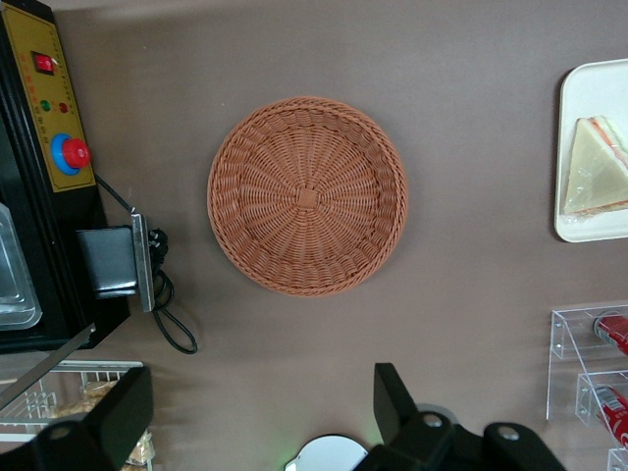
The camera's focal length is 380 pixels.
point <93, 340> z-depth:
56cm
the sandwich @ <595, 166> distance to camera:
58cm
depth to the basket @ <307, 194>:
59cm
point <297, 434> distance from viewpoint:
72cm
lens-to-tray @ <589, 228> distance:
60cm
